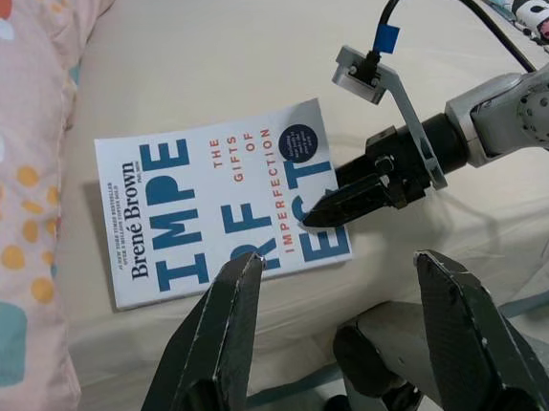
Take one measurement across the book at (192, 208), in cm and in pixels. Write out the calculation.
Physical span ≈ 18.5 cm
Edges: (106, 225), (336, 182)
Apparent span = √((336 - 106)² + (225 - 182)²) = 234 px
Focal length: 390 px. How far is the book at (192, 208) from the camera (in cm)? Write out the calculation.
Distance from the camera = focal length · physical span / apparent span = 390 · 18.5 / 234 = 30.8 cm
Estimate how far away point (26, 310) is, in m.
0.240
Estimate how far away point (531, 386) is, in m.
0.067
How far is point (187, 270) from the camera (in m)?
0.300
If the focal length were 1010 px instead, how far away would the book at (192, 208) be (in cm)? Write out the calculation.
Distance from the camera = focal length · physical span / apparent span = 1010 · 18.5 / 234 = 79.9 cm
